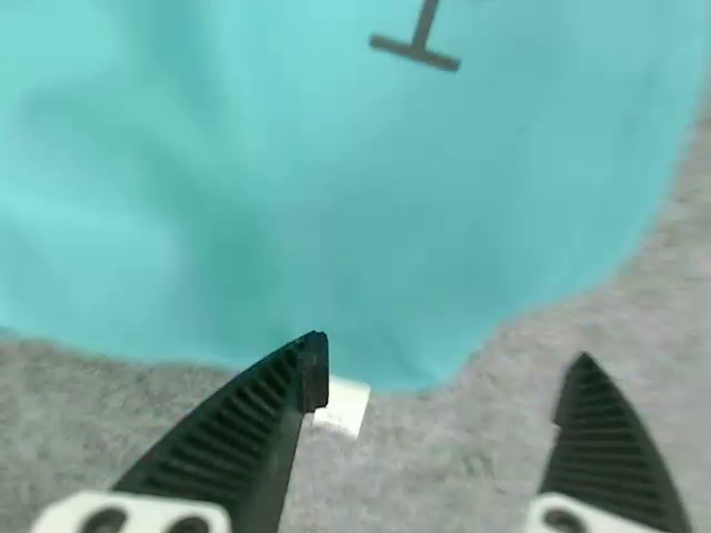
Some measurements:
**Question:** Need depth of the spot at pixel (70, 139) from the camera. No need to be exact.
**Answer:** 17 centimetres

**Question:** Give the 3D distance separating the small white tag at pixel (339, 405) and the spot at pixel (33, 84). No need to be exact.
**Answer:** 17 centimetres

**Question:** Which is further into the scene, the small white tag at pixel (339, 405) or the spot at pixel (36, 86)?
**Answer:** the small white tag at pixel (339, 405)

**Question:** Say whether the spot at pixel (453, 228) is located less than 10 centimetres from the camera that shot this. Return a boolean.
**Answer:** false

